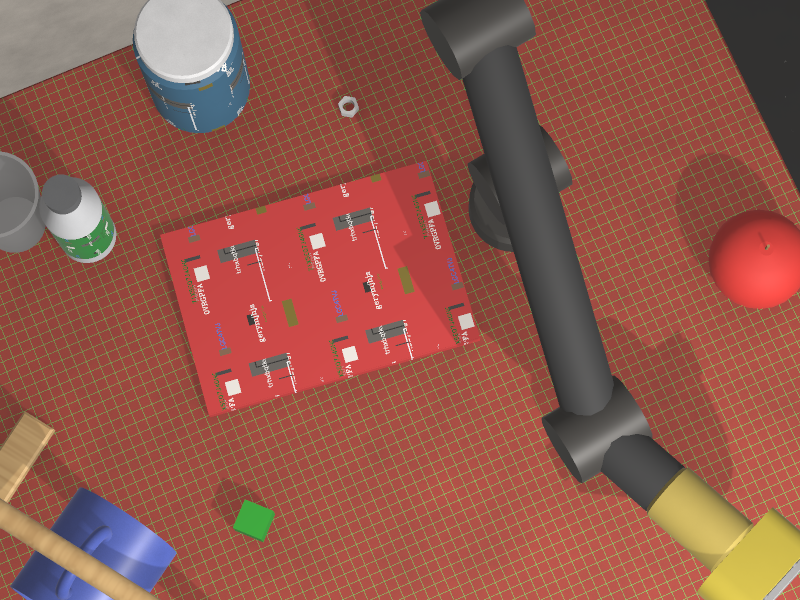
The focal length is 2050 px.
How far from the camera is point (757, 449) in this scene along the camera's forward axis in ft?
5.742

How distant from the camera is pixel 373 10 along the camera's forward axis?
1.834 metres

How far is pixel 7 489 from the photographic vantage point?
1.734 m

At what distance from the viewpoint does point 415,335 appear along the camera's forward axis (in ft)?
5.778

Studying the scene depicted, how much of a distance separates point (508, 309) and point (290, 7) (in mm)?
336

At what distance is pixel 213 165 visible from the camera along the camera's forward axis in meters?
1.805

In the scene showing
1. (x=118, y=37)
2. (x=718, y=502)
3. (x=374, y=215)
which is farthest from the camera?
(x=118, y=37)

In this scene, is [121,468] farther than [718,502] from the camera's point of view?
Yes

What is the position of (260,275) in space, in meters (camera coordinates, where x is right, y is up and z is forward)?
(-0.120, 0.021, 1.773)

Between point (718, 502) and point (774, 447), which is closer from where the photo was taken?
point (718, 502)

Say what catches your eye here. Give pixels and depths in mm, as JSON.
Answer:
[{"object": "bottle", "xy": [77, 218], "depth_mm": 1675}, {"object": "jar", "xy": [192, 62], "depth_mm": 1668}]

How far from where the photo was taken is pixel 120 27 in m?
2.226

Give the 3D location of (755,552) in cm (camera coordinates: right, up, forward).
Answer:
(26.5, -18.8, 153.1)

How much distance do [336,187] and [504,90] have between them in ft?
1.027

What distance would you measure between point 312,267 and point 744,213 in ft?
1.219

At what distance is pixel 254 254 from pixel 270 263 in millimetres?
16

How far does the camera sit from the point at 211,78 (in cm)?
168.4

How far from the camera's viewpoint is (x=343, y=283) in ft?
5.811
